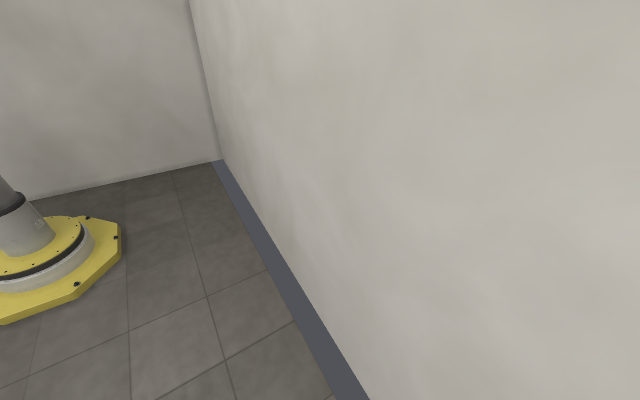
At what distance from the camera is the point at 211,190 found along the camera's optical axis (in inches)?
68.55

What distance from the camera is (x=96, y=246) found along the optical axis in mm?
1260

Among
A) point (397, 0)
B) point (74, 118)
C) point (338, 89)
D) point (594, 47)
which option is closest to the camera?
point (594, 47)

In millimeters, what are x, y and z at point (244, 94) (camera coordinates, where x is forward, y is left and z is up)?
(1061, 324, 453)

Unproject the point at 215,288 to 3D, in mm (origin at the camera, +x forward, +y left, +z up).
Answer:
(1169, 495, -419)

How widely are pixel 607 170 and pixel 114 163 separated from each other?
7.285ft

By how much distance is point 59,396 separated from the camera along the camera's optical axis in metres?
0.834

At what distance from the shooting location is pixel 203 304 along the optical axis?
3.630 ft

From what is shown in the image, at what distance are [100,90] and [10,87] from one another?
1.158 ft

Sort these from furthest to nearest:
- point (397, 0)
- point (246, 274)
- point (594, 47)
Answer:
point (246, 274) > point (397, 0) > point (594, 47)

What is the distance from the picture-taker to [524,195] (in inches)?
11.21

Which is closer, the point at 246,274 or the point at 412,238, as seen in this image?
the point at 412,238

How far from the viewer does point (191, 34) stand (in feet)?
4.969

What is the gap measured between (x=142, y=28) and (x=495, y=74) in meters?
1.828

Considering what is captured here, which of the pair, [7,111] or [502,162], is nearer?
[502,162]

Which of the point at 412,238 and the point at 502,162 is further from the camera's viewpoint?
the point at 412,238

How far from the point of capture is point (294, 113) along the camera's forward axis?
2.347ft

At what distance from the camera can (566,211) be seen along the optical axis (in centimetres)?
25.7

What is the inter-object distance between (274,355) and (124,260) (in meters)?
0.920

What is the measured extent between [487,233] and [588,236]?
9.7cm

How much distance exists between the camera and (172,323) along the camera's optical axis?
3.399 feet

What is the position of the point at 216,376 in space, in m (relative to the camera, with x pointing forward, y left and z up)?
(0.902, 0.378, -0.645)

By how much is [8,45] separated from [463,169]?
6.586 ft
